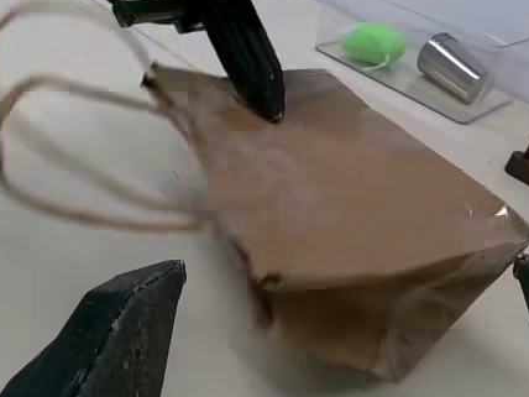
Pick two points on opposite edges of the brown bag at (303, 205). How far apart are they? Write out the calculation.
Actual size ~ 19.6 cm
Edge pixels: (170, 107), (456, 318)
Size in pixels = sqrt((456 - 170)**2 + (318 - 107)**2) = 355 px
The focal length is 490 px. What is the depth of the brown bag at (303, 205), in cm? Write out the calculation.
Depth = focal length * actual size / size in pixels = 490 * 19.6 / 355 = 27.1 cm
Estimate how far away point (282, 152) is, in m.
0.265
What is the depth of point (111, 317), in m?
0.071
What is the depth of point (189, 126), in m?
0.276
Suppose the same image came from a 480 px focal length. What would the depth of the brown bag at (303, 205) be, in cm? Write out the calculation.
Depth = focal length * actual size / size in pixels = 480 * 19.6 / 355 = 26.5 cm
